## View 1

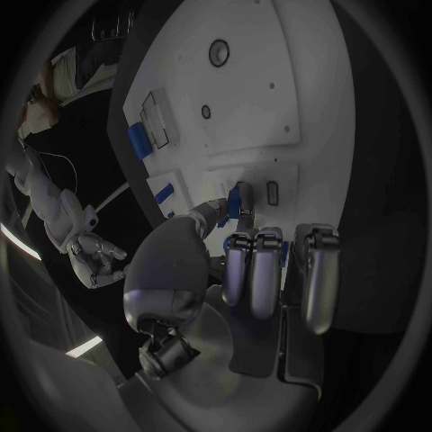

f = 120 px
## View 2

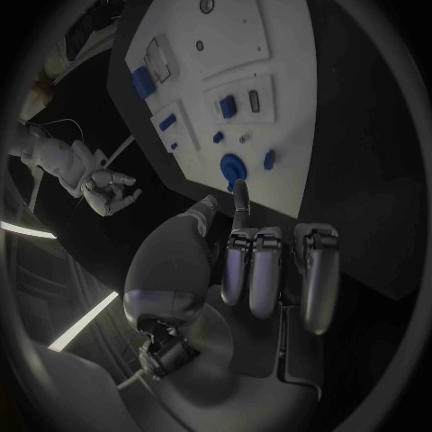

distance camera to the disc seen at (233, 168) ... 235 millimetres
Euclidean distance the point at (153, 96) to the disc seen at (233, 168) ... 256 millimetres
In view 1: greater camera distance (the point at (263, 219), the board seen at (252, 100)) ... the point at (263, 219)
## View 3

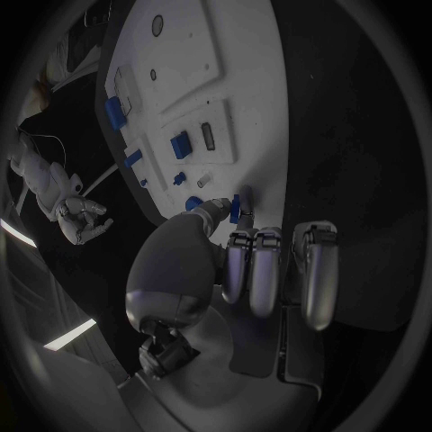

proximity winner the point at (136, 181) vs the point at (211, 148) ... the point at (211, 148)
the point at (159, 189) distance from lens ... 263 millimetres
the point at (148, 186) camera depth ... 291 millimetres
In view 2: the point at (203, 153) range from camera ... 289 millimetres
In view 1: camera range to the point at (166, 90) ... 130 millimetres
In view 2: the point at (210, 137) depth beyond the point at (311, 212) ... 41 millimetres
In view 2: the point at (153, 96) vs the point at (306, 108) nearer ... the point at (306, 108)
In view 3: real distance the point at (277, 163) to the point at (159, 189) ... 249 millimetres
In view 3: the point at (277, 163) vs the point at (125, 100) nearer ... the point at (277, 163)
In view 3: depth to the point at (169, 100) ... 113 millimetres
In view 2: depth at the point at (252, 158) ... 209 millimetres
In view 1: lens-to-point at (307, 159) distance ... 89 millimetres
